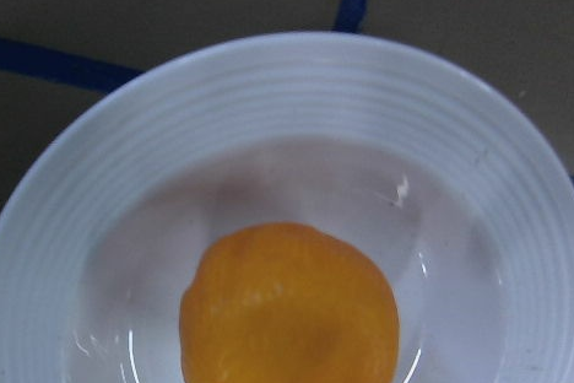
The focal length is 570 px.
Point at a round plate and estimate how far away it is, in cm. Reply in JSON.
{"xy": [364, 139], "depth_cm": 19.5}
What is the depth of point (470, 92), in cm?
18.5
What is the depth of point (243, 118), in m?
0.185
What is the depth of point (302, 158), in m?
0.197
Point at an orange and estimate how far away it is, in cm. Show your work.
Position in the image: (291, 314)
Edge pixels: (180, 340), (397, 340)
Apparent size = 397 − 180 = 217 px
Actual size ≈ 7.6 cm
Distance = focal length × actual size ÷ apparent size = 570 × 7.6 ÷ 217 = 20.0 cm
